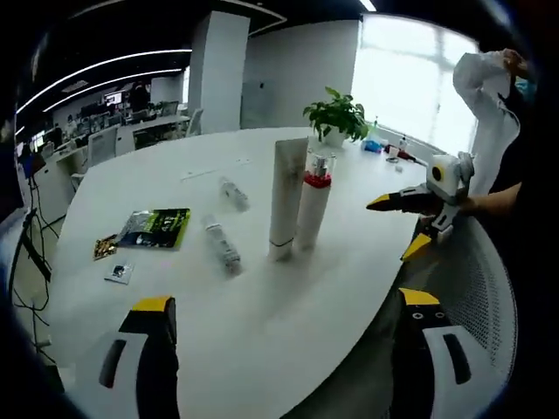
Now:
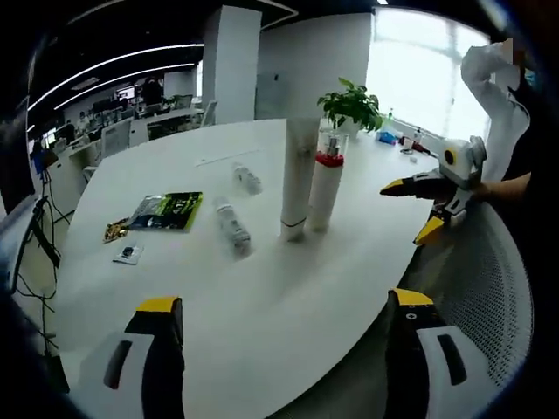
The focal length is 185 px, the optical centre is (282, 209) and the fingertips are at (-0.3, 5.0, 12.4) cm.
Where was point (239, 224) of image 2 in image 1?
[229, 245]
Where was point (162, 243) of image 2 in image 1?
[152, 261]
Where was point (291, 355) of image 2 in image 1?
[285, 369]
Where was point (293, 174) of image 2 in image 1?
[281, 195]
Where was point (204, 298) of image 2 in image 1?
[198, 318]
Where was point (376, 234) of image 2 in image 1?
[362, 250]
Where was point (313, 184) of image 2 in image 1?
[301, 205]
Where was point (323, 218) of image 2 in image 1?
[310, 237]
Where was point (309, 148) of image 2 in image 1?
[297, 170]
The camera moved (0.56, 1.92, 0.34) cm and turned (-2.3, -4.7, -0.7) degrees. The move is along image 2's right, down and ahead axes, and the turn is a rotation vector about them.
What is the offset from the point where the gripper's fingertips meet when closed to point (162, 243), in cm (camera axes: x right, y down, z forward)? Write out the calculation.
In image 1: (152, 261)
Lens distortion: too large to triangulate
Depth ~ 26.3 cm
Right of the camera ~ -20.6 cm
Down from the camera ~ 5.7 cm
Offset = (right, down, depth) - fingertips = (-20.6, 5.7, 26.3) - (-0.3, 5.0, 12.4) = (-20.3, 0.7, 13.9) cm
Would closing now pinch that exact spot? no
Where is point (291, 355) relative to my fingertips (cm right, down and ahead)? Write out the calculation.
In image 1: (285, 369)
Lens distortion: too large to triangulate
Depth ~ 15.4 cm
Right of the camera ~ 0.9 cm
Down from the camera ~ 15.8 cm
Offset = (right, down, depth) - fingertips = (0.9, 15.8, 15.4) - (-0.3, 5.0, 12.4) = (1.2, 10.8, 3.0) cm
Would closing now pinch that exact spot? no
